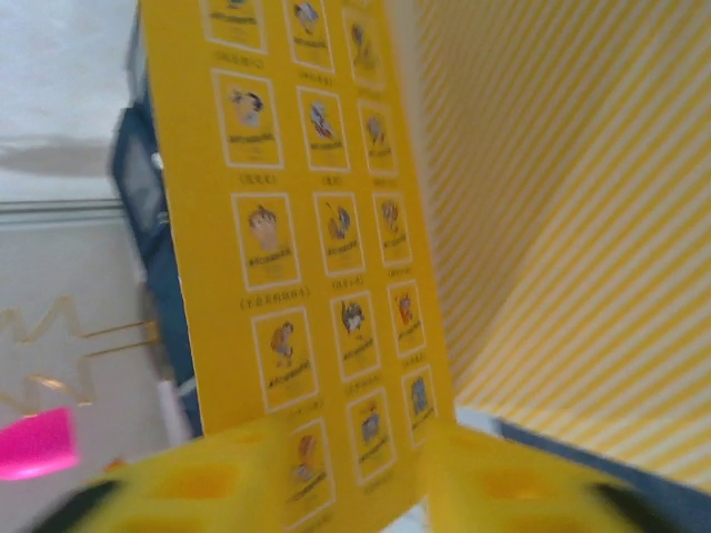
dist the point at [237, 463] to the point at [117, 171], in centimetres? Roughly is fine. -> 51 cm
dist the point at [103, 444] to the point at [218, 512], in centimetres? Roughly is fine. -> 84 cm
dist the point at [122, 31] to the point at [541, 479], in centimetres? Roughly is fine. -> 54 cm
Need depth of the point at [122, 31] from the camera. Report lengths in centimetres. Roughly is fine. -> 45 cm
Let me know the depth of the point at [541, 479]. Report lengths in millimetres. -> 66 mm
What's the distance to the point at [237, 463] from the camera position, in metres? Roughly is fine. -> 0.07 m
